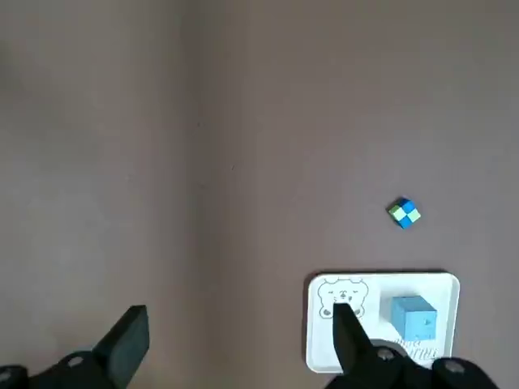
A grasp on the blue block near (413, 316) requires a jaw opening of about 83 mm.
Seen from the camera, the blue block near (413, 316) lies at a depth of 588 mm.
